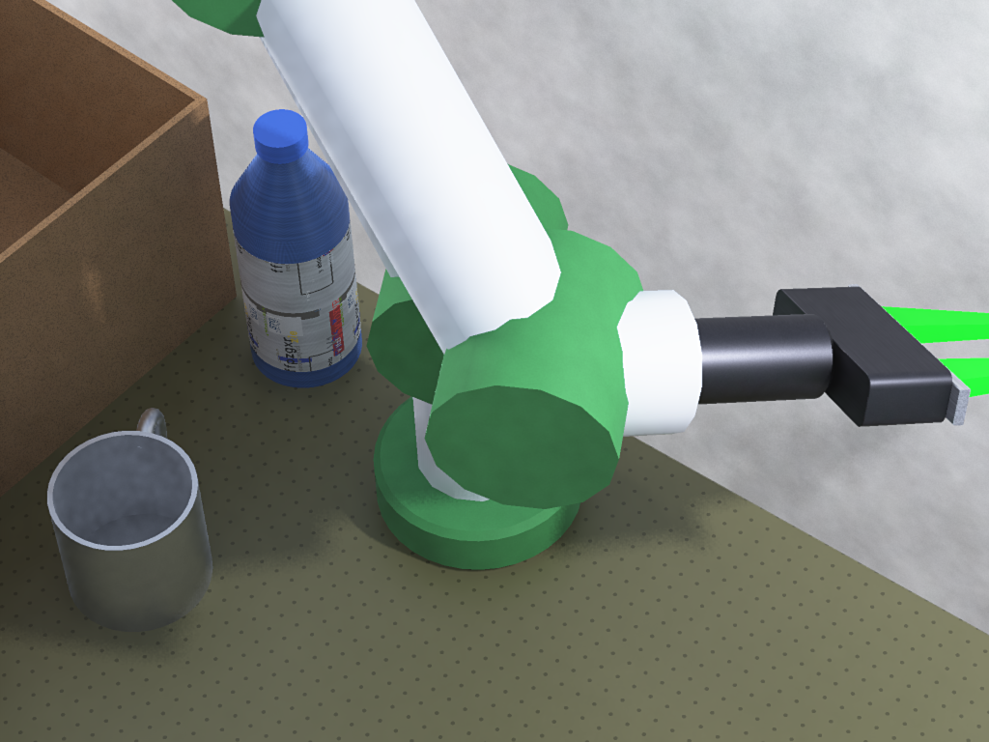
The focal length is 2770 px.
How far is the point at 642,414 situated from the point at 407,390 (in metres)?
0.195

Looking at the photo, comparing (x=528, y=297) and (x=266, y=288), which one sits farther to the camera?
(x=266, y=288)

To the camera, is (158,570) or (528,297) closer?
(528,297)

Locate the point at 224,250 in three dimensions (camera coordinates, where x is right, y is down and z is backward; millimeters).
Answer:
(-163, -73, -1669)

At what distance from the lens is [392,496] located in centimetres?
156.0

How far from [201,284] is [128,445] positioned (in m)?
0.156

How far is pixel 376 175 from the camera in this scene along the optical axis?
4.174 feet

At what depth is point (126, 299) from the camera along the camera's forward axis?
5.289 ft

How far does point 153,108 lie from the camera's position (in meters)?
1.616

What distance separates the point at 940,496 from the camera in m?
1.828

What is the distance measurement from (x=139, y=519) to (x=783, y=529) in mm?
370

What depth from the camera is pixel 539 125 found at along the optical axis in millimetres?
1839

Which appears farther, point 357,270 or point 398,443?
point 357,270

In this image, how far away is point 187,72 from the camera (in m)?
2.077

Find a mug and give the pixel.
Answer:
[130, 509]

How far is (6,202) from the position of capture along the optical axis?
1.759m

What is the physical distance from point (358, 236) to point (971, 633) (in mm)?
701

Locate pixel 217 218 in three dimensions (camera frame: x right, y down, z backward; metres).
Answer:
(-0.165, -0.091, -1.646)
